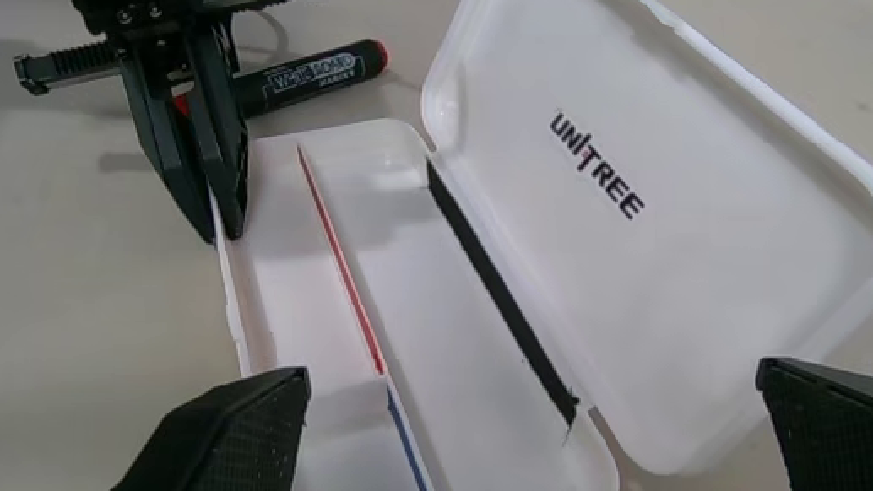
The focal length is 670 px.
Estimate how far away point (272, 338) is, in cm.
22.9
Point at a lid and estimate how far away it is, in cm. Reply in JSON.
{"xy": [686, 232], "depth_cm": 17.6}
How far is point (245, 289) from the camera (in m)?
0.237
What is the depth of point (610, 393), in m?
0.194
